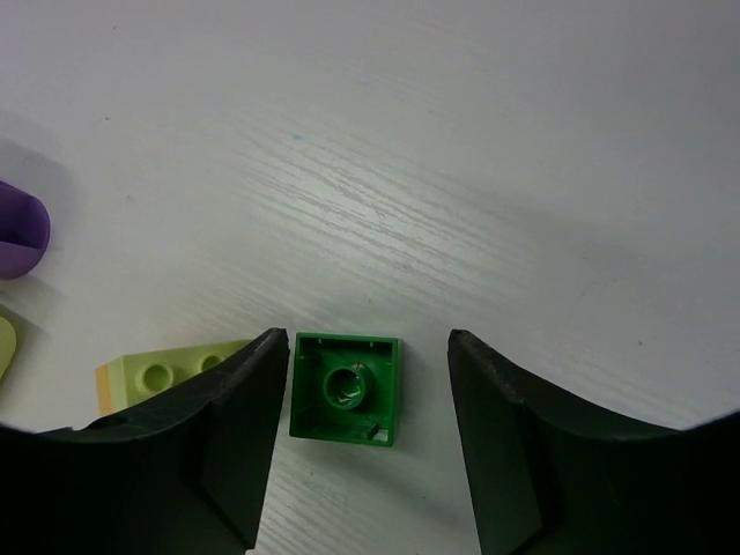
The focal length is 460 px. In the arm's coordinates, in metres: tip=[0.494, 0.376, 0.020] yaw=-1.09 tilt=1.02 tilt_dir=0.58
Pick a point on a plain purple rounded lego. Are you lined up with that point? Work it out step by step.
Plain purple rounded lego: at (24, 216)
Spot straight below the gripper: (366, 339)
Gap right in the picture ~ -0.138 m
Gap up in the picture ~ 0.049 m
Picture right, in the arm's axes = (cos(yaw), sin(yaw)) = (cos(-1.09), sin(-1.09)) = (0.462, -0.887)
Picture up, in the arm's axes = (-sin(yaw), cos(yaw)) = (0.887, 0.462)
Move = gap right * picture right + gap up * picture up = -0.138 * (0.462, -0.887) + 0.049 * (0.887, 0.462) = (-0.020, 0.145) m
New position = tip + move = (0.494, 0.376) + (-0.020, 0.145) = (0.474, 0.521) m
Distance to move = sqrt((-0.020)**2 + 0.145**2) = 0.146 m
Lined up (within 0.02 m)? 0.146 >= 0.02, so no
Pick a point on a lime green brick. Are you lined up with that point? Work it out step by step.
Lime green brick: at (132, 378)
Spot straight below the gripper: (366, 339)
Gap right in the picture ~ -0.058 m
Gap up in the picture ~ -0.012 m
Picture right, in the arm's axes = (cos(yaw), sin(yaw)) = (cos(-1.09), sin(-1.09)) = (0.462, -0.887)
Picture up, in the arm's axes = (-sin(yaw), cos(yaw)) = (0.887, 0.462)
Move = gap right * picture right + gap up * picture up = -0.058 * (0.462, -0.887) + (-0.012) * (0.887, 0.462) = (-0.037, 0.046) m
New position = tip + move = (0.494, 0.376) + (-0.037, 0.046) = (0.457, 0.422) m
Distance to move = sqrt((-0.037)**2 + 0.046**2) = 0.059 m
Lined up (within 0.02 m)? 0.059 >= 0.02, so no
